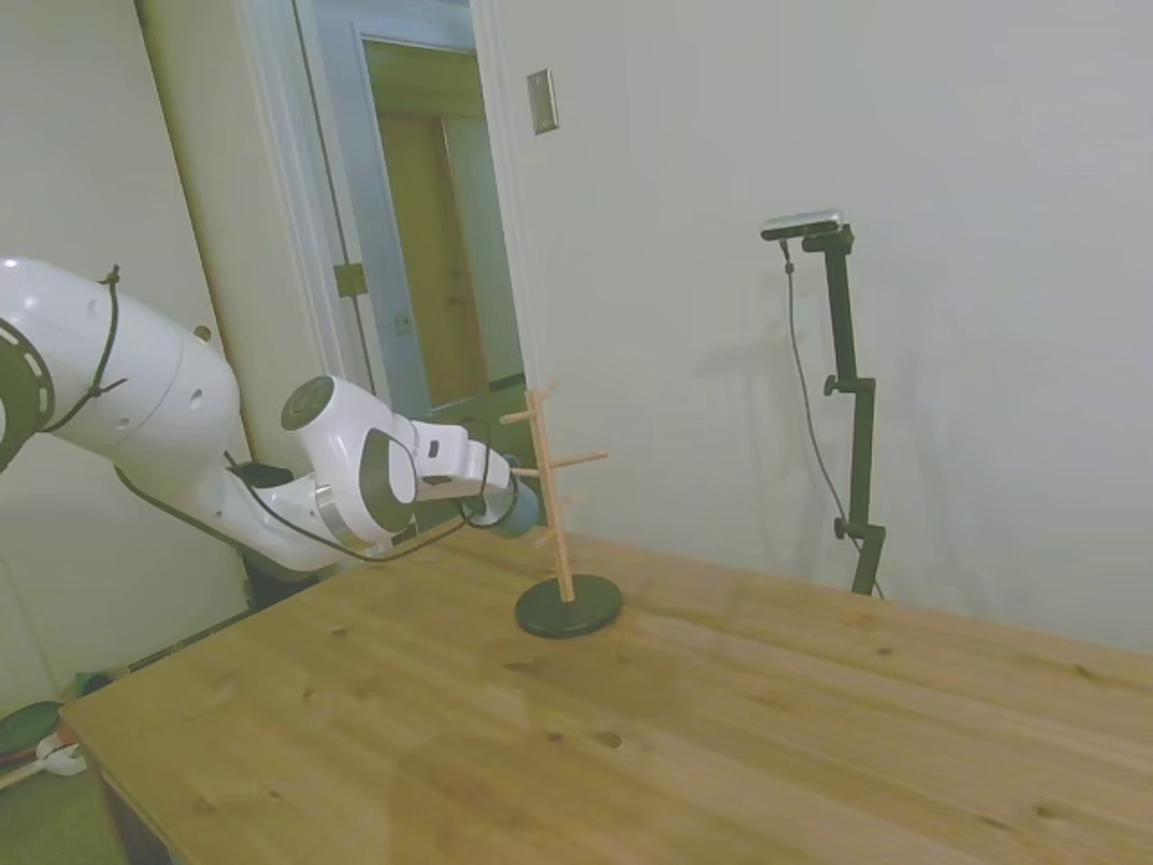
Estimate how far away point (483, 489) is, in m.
0.870
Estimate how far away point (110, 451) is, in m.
0.500
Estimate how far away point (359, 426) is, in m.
0.718
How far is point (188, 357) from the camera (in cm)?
54.3
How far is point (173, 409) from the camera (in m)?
0.515
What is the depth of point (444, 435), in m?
0.813
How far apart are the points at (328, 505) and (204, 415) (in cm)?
17.1
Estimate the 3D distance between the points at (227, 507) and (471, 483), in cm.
26.9
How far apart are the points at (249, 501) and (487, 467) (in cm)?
25.5
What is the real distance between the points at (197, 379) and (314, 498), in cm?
18.7
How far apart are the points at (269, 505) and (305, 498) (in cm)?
4.9
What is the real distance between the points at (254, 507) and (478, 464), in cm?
24.0
